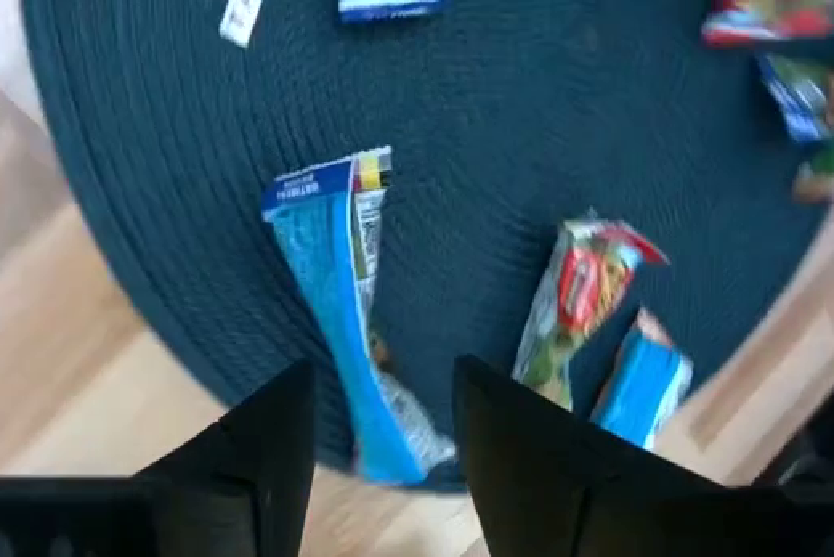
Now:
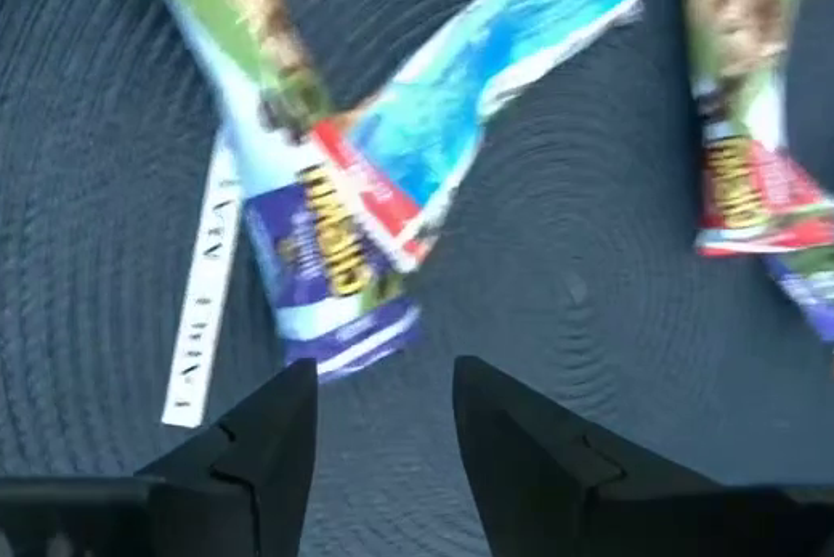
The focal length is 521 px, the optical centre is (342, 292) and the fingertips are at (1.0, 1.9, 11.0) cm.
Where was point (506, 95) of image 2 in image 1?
out of view
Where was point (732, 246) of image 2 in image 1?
[735, 27]
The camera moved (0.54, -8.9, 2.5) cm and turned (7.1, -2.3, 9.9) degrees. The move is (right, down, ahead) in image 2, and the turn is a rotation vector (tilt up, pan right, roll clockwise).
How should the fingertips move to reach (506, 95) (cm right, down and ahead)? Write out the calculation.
In image 1: out of view, so can't triangulate
Depth ~ 14.7 cm
Right of the camera = (x - centre x) * depth / focal length = (506 - 342) * 14.7 / 521 = 4.6 cm
Down from the camera = (y - centre y) * depth / focal length = (95 - 292) * 14.7 / 521 = -5.6 cm
Offset = (right, down, depth) - fingertips = (4.6, -5.6, 14.7) - (1.0, 1.9, 11.0) = (3.6, -7.5, 3.7) cm
Between the fingers? no
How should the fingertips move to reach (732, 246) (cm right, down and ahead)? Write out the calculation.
In image 1: (735, 27)
Lens distortion: small
Corrected for the turn = (735, 27) rotated by (-7.1, 2.3, -9.9) degrees = (698, 36)
Shift in y = 36 - 246 = -210 px
Pixels from centre = 36 - 292 = -256 px
Depth = (focal length * move down - pixels from centre * move ahead) / shift = (521 * (-8.9) - (-256) * 2.5) / (-210) = (-4636.9 - (-640)) / (-210) = -3996.9 / (-210) = 19.0 cm
Right of the camera ~ 14.4 cm
Down from the camera ~ -1.7 cm
Offset = (right, down, depth) - fingertips = (14.4, -1.7, 19.0) - (1.0, 1.9, 11.0) = (13.4, -3.6, 8.0) cm
Between the fingers? no
